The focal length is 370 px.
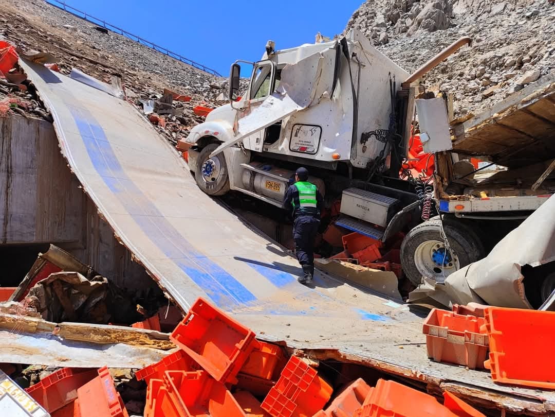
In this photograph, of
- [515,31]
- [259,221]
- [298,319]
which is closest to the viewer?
[298,319]

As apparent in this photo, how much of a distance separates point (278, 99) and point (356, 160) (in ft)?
5.11

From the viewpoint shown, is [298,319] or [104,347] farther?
[298,319]

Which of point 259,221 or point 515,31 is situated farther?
point 515,31

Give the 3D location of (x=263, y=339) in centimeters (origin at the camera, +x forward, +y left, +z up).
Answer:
(275, 10, -96)

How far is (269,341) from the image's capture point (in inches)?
107

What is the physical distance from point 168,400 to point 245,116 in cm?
482

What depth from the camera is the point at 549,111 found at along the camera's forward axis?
12.1 ft

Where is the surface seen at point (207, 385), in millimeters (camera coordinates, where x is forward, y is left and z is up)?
(2555, 477, -1210)

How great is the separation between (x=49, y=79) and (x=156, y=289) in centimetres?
513

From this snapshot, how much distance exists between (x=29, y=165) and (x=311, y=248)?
14.5 ft

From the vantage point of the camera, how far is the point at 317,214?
203 inches

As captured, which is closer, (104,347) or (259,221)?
(104,347)

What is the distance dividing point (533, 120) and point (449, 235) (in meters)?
1.48

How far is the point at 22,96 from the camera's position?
6.61 metres

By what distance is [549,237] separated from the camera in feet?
9.37

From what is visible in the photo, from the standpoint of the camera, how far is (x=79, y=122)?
6.26 m

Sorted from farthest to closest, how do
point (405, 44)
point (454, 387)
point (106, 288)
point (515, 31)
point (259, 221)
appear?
point (405, 44) → point (515, 31) → point (259, 221) → point (106, 288) → point (454, 387)

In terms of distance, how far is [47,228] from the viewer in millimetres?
5660

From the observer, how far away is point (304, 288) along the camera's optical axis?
463 cm

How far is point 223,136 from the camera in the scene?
21.9ft

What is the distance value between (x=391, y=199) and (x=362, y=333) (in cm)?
259

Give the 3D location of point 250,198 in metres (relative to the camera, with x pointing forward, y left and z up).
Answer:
(7.27, 0.54, 0.19)
